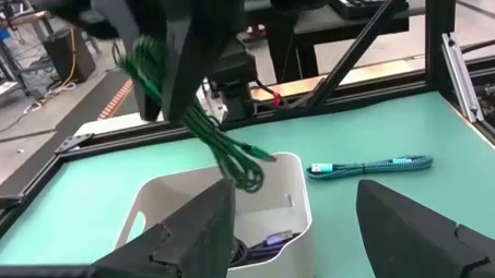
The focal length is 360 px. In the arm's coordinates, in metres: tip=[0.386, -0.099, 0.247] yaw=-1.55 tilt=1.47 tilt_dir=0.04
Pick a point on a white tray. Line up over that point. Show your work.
White tray: pixel (290, 264)
Where the gripper would land: below the picture
Gap right in the picture ≈ -0.021 m
Gap up in the picture ≈ 0.165 m
Picture right, in the arm's axes = (cos(yaw), sin(yaw)) = (cos(-1.55), sin(-1.55)) = (0.021, -1.000)
Picture up, in the arm's axes = (-sin(yaw), cos(yaw)) = (1.000, 0.021)
Move = gap right * picture right + gap up * picture up = -0.021 * (0.021, -1.000) + 0.165 * (1.000, 0.021) = (0.165, 0.024) m
Target = tip + move = (0.386, -0.099) + (0.165, 0.024) = (0.551, -0.075) m
Length of the move = sqrt(0.165^2 + 0.024^2) = 0.167 m
Already lined up (within 0.02 m)? 0.167 >= 0.02, so no
